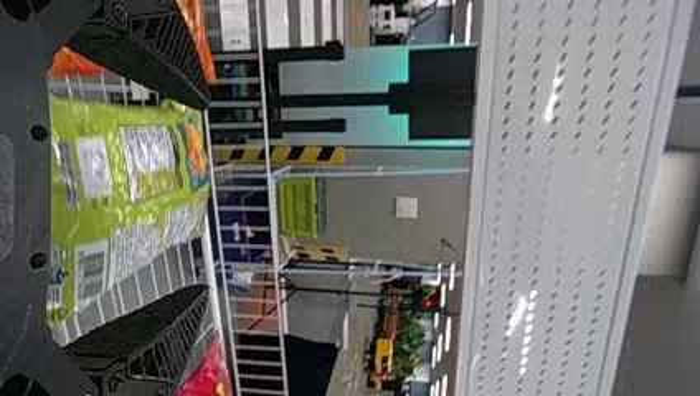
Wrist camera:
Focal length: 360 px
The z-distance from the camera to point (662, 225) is 6.3 ft.
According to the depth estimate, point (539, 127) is 1.3 ft from the camera.
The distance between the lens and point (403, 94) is 4.1 ft.
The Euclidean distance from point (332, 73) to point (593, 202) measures 6.2 ft.
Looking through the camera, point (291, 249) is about 7.0 ft away.
